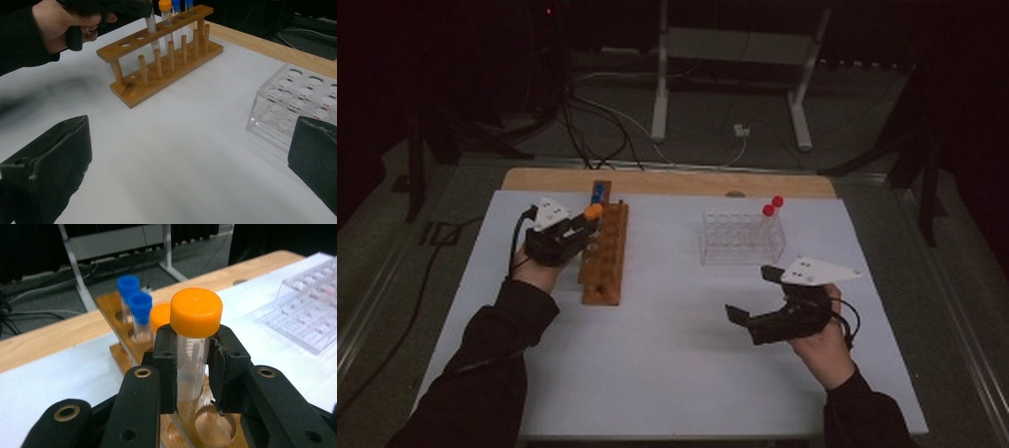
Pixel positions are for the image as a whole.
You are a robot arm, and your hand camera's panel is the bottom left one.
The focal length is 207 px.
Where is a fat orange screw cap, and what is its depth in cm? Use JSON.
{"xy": [197, 311], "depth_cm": 6.9}
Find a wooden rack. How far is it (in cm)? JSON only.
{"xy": [211, 429], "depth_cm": 11.3}
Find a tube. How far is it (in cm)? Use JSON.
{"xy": [191, 363], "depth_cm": 8.7}
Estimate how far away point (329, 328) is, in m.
0.265
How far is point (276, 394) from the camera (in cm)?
6.0
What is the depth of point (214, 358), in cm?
8.6
